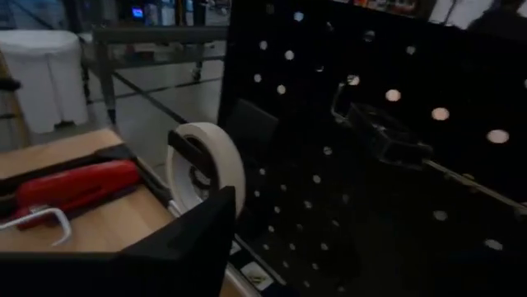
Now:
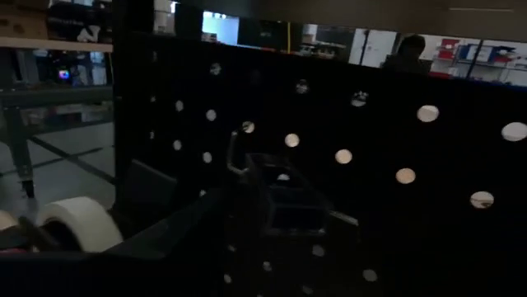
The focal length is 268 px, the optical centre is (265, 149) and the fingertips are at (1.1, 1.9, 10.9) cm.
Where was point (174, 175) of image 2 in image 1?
[276, 115]
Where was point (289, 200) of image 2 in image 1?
[399, 139]
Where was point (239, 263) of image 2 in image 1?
[321, 192]
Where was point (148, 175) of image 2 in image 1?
[251, 112]
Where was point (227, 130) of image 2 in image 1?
[331, 80]
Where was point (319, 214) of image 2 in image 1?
[423, 153]
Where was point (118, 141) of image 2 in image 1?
[225, 81]
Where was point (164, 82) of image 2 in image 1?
[276, 32]
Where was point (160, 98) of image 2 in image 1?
[270, 46]
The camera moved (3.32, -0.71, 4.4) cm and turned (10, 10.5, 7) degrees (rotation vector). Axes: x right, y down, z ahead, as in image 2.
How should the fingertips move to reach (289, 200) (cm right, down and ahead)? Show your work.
Same point in image 1: (399, 139)
Lens distortion: small
Corrected for the turn = (399, 139) rotated by (-10, -10.5, -7) degrees = (343, 173)
Parallax in x = 343 − 289 = 54 px
Pixels from centre = 343 − 265 = 78 px
Depth = (focal length × move right − pixels from centre × move ahead) / parallax = (268 × 3.32 − 78 × 4.4) / 54 = (889.76 − 343.2) / 54 = 546.56 / 54 = 10.1 cm
Right of the camera = (x − centre x) × depth / focal length = (289 − 265) × 10.1 / 268 = 0.9 cm
Down from the camera = (y − centre y) × depth / focal length = (200 − 149) × 10.1 / 268 = 1.9 cm
From the fingertips = (right, down, depth) − fingertips = (0.9, 1.9, 10.1) − (1.1, 1.9, 10.9) = (-0.2, 0.0, -0.8) cm
Would the fingertips close on that exact spot? yes
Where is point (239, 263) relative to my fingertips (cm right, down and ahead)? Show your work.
Same point in image 1: (321, 192)
Lens distortion: small
Corrected for the turn = (321, 192) rotated by (-10, -10.5, -7) degrees = (280, 236)
Parallax in x = 280 − 239 = 41 px
Pixels from centre = 280 − 265 = 15 px
Depth = (focal length × move right − pixels from centre × move ahead) / parallax = (268 × 3.32 − 15 × 4.4) / 41 = (889.76 − 66) / 41 = 823.76 / 41 = 20.1 cm
Right of the camera = (x − centre x) × depth / focal length = (239 − 265) × 20.1 / 268 = -2.0 cm
Down from the camera = (y − centre y) × depth / focal length = (263 − 149) × 20.1 / 268 = 8.6 cm
From the fingertips = (right, down, depth) − fingertips = (-2.0, 8.6, 20.1) − (1.1, 1.9, 10.9) = (-3.1, 6.7, 9.2) cm
Would the fingertips close on that exact spot? no
